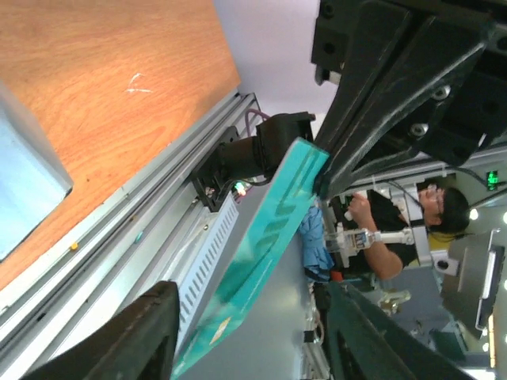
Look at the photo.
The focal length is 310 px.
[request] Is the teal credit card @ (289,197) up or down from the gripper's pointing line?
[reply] up
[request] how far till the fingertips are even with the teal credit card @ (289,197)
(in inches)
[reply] 0.9 inches
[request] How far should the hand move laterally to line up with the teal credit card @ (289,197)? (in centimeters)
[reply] right by 1.2 centimeters
